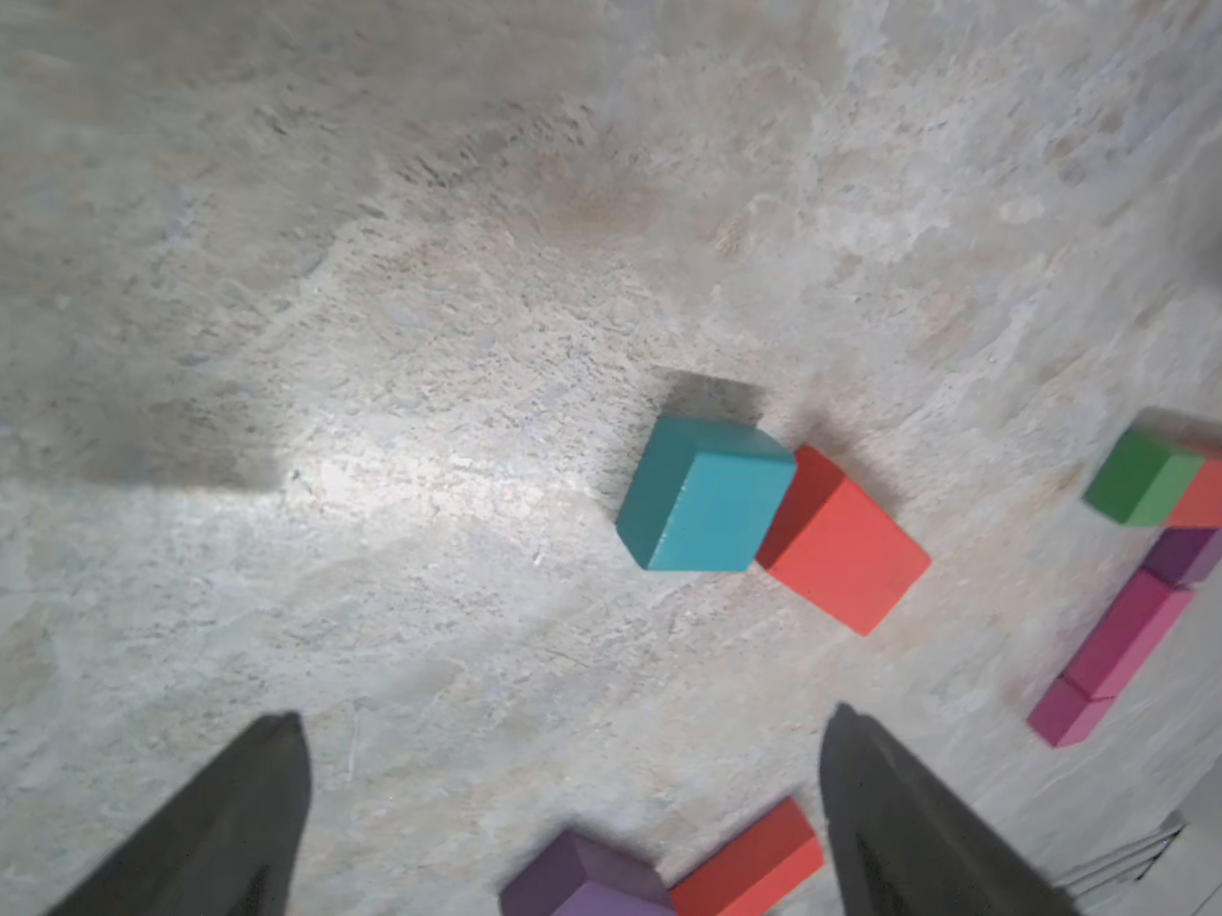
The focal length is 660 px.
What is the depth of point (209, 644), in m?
0.122
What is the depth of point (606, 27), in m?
0.104
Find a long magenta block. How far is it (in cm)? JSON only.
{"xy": [1152, 603], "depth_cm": 29.5}
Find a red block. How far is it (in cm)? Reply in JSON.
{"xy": [835, 550], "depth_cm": 16.5}
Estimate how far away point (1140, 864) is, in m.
0.641
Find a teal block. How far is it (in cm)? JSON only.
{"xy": [709, 484], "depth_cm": 13.6}
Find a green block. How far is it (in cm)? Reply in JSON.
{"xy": [1145, 475], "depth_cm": 23.1}
